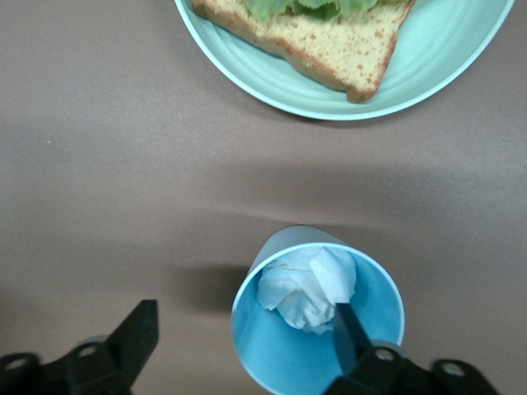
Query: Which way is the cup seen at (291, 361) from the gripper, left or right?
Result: right
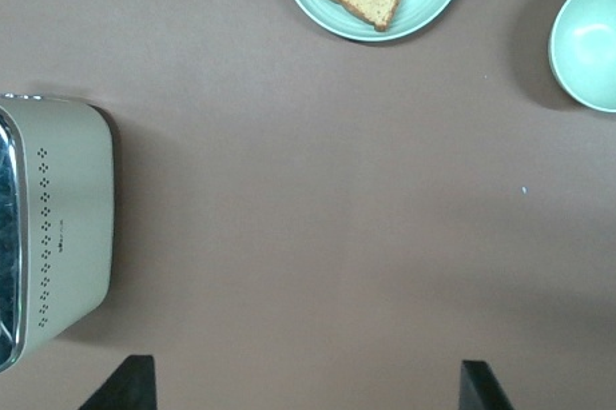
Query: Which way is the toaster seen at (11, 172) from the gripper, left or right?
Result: left
